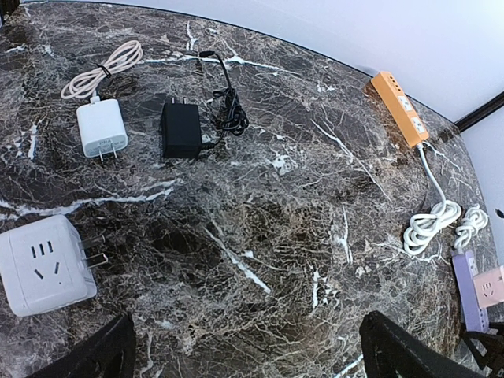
Where should a robot be, left or right of the white cube adapter at (46, 273), to pull it away from the side edge of the picture it's nearest?
A. left
B. right
-> B
Seen from the reverse side of a transparent slide of this photo, which side of the white cube adapter at (46, 273) is the black adapter at (181, 129) on: right or left?
A. right
B. left
-> B
To separate the black adapter at (181, 129) from the gripper, is it good advice to move the black adapter at (181, 129) toward the camera image's left?
A. yes
B. no
-> A
